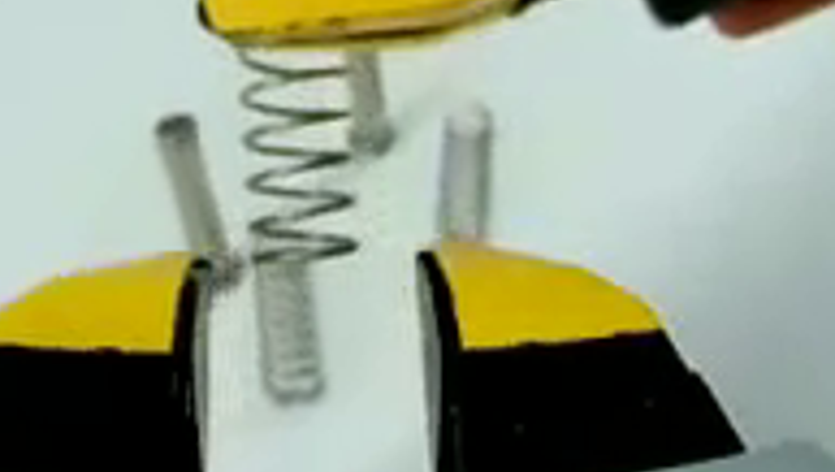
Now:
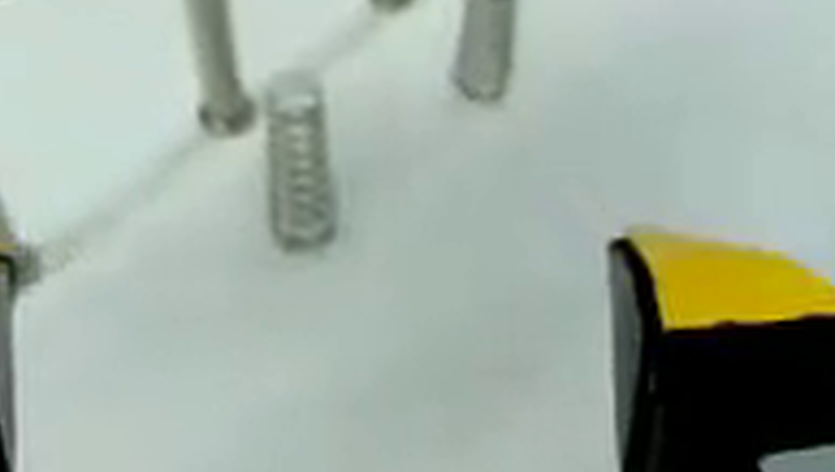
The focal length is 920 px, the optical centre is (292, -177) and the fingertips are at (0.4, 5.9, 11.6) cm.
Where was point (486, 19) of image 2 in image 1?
[465, 157]
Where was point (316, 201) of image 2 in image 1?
[305, 355]
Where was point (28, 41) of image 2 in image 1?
[20, 214]
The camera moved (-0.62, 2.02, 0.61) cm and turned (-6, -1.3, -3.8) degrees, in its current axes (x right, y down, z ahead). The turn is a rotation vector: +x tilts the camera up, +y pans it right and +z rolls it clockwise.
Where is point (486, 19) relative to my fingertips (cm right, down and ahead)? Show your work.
Match in image 1: (465, 157)
Lens distortion: too large to triangulate
Depth by eye ≈ 27.0 cm
Right of the camera ≈ 5.9 cm
Down from the camera ≈ 5.9 cm
Offset = (right, down, depth) − fingertips = (5.9, 5.9, 27.0) − (0.4, 5.9, 11.6) = (5.5, 0.0, 15.4) cm
Between the fingers? no
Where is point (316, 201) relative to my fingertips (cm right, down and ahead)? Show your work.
Match in image 1: (305, 355)
Lens distortion: too large to triangulate
Depth by eye ≈ 21.5 cm
Right of the camera ≈ 0.6 cm
Down from the camera ≈ 9.4 cm
Offset = (right, down, depth) − fingertips = (0.6, 9.4, 21.5) − (0.4, 5.9, 11.6) = (0.2, 3.5, 9.9) cm
Between the fingers? no
